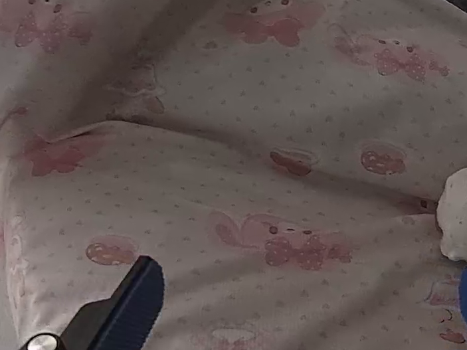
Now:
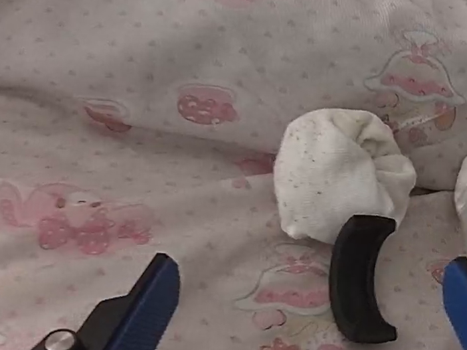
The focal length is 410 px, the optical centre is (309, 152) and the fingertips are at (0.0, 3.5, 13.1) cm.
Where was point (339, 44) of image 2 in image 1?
out of view
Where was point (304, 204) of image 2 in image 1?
[465, 235]
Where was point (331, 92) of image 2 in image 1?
out of view
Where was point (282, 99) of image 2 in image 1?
[439, 158]
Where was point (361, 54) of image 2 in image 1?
out of view
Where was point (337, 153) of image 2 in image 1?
out of view
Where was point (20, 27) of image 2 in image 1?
[222, 80]
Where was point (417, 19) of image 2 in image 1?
out of view
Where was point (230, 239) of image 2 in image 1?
[409, 260]
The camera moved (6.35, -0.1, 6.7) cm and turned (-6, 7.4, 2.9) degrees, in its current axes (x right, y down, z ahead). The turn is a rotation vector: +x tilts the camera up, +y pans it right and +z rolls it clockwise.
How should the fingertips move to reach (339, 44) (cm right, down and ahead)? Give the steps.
Match in image 1: out of view, so can't triangulate
Depth: about 19.5 cm
Right of the camera = (x - centre x) * depth / focal length = (339 - 309) * 19.5 / 410 = 1.4 cm
Down from the camera = (y - centre y) * depth / focal length = (44 - 152) * 19.5 / 410 = -5.1 cm
Offset = (right, down, depth) - fingertips = (1.4, -5.1, 19.5) - (0.0, 3.5, 13.1) = (1.4, -8.6, 6.4) cm
Between the fingers? no
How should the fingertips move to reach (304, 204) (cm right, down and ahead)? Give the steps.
Match in image 1: (465, 235)
Lens distortion: too large to triangulate
Depth: about 16.5 cm
Right of the camera = (x - centre x) * depth / focal length = (304 - 309) * 16.5 / 410 = -0.2 cm
Down from the camera = (y - centre y) * depth / focal length = (204 - 152) * 16.5 / 410 = 2.1 cm
Offset = (right, down, depth) - fingertips = (-0.2, 2.1, 16.5) - (0.0, 3.5, 13.1) = (-0.2, -1.4, 3.4) cm
Between the fingers? no
